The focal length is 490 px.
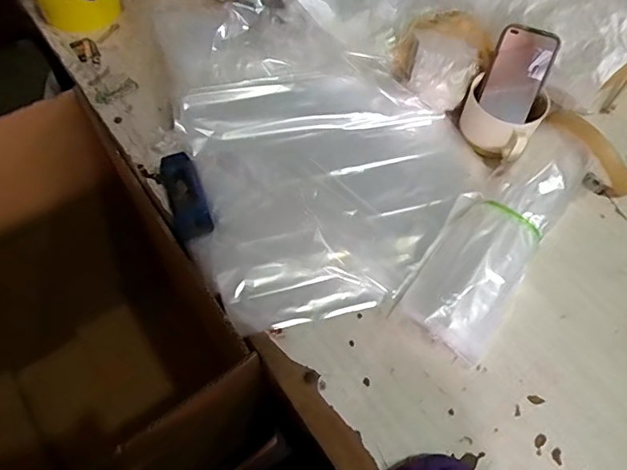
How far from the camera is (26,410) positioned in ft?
3.809

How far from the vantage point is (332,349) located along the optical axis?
1.888 feet

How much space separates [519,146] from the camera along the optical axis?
667mm

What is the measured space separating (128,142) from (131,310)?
0.627 m

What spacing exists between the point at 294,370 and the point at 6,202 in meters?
0.577

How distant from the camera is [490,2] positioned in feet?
2.458

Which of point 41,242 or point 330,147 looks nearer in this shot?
point 330,147

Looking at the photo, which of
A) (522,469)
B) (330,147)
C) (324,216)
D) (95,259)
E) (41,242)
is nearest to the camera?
(522,469)

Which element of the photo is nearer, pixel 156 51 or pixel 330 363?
pixel 330 363

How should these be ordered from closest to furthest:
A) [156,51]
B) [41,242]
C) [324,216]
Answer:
[324,216]
[156,51]
[41,242]

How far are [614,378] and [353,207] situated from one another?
368mm

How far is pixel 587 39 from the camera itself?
0.681 metres

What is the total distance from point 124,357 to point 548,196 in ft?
3.487

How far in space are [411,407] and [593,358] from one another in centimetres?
23.1

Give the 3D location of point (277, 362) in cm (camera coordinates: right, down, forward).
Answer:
(-4.2, 14.8, 57.0)

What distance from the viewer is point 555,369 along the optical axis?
1.889ft

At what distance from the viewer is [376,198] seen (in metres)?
0.671

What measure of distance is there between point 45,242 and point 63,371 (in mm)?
412

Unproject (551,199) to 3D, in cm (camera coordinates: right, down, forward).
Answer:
(30.9, -4.6, 64.1)

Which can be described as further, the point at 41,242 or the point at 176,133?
the point at 41,242

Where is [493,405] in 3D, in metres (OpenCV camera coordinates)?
(0.201, 0.191, 0.552)

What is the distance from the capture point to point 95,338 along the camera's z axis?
119.8cm

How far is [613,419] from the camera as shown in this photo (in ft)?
1.805
